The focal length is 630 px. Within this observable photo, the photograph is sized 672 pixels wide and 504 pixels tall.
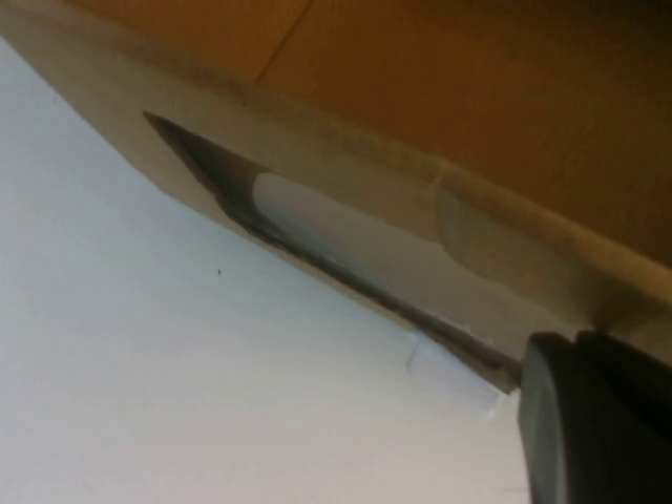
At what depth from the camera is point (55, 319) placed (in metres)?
0.429

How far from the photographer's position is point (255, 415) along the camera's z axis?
1.249ft

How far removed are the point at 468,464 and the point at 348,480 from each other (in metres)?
0.067

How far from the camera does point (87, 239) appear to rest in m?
0.452

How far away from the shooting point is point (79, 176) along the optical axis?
476 millimetres

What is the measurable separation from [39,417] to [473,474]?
0.267m

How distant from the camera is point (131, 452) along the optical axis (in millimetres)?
384

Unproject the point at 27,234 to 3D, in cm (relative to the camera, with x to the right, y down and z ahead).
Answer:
(-21.5, -2.3, 46.1)

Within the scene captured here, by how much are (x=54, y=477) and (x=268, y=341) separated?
0.151 meters

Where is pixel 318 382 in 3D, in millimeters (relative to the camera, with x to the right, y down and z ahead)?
(-5, 71, 383)

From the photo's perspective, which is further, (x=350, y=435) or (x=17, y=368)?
(x=17, y=368)

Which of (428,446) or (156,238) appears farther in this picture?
(156,238)

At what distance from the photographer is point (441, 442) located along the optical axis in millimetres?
358

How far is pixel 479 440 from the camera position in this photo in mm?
355

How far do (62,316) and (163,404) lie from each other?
99mm

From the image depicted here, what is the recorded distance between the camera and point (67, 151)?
1.600 feet

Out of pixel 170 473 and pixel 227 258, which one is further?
pixel 227 258

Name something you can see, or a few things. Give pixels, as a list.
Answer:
- window (347, 236)
